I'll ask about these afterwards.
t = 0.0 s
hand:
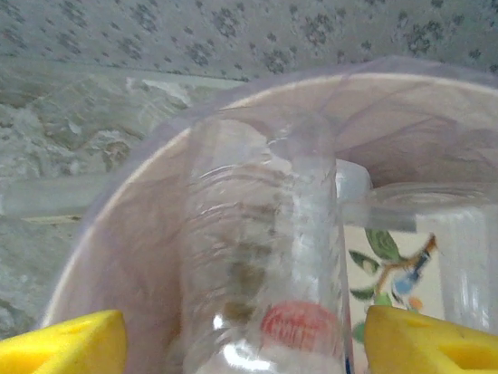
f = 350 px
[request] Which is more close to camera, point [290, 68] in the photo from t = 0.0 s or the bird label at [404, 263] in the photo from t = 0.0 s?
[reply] bird label at [404, 263] in the photo from t = 0.0 s
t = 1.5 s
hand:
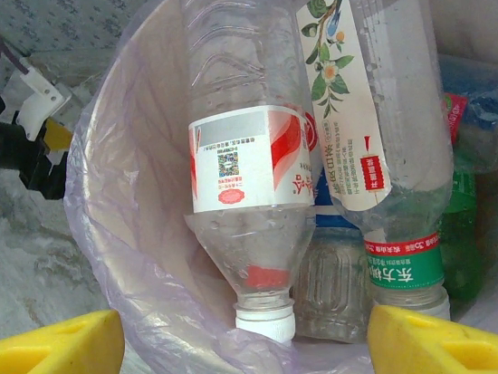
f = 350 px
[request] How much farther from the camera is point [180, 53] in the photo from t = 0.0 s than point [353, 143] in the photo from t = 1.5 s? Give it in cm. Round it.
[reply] 33
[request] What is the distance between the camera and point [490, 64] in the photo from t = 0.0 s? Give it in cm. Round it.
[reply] 40
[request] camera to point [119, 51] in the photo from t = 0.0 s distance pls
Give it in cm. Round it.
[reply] 56
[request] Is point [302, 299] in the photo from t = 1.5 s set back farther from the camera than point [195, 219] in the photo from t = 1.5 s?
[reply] Yes
